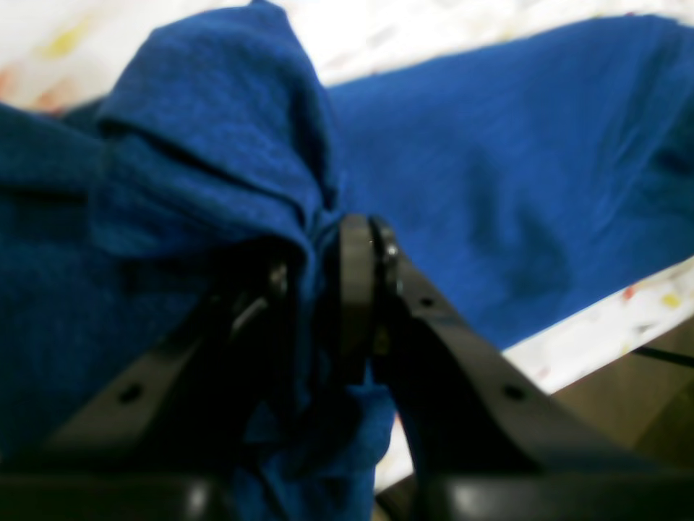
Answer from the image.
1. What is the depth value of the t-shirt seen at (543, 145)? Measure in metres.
0.223 m from the camera.
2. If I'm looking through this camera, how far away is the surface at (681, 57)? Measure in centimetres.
I'd say 26.9 cm.
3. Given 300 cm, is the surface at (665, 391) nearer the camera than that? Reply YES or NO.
YES
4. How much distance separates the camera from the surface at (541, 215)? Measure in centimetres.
I'd estimate 21.9 cm.
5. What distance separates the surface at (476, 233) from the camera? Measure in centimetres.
19.4 cm from the camera.
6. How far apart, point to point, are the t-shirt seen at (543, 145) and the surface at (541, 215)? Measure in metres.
Close to 0.039 m.
